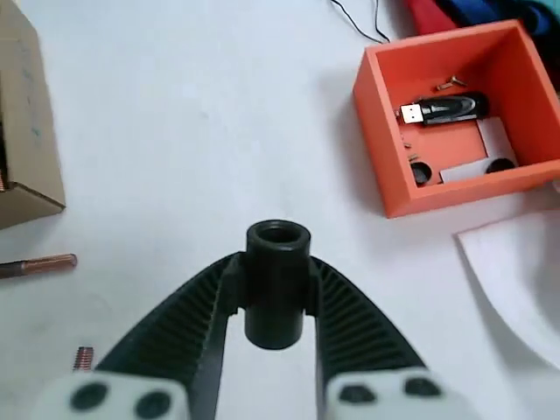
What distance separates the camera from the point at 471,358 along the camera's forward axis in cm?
23.7

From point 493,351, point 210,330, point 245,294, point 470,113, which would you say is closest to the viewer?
point 210,330

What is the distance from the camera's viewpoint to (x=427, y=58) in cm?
25.7

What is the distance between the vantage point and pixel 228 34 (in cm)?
30.2

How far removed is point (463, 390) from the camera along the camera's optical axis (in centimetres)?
23.2

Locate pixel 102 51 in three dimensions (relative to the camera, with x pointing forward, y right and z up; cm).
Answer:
(30.0, -14.0, 12.1)

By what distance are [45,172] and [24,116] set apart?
0.118ft

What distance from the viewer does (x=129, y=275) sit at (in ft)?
0.833

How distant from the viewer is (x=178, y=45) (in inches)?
11.83

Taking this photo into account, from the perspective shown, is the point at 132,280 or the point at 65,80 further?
the point at 65,80

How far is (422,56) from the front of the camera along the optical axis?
0.254m

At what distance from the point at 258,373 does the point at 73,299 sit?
4.93 inches

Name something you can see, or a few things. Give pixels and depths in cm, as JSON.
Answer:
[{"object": "upright black sleeve", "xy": [276, 293], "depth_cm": 13.1}, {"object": "orange bin", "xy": [385, 141], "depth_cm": 23.8}]

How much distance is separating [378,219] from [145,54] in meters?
0.211

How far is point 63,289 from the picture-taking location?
25.2 cm

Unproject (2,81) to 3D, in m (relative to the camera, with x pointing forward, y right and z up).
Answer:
(0.230, -0.168, 0.075)

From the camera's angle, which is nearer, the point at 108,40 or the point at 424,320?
the point at 424,320

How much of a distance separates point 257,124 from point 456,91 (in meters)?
0.144
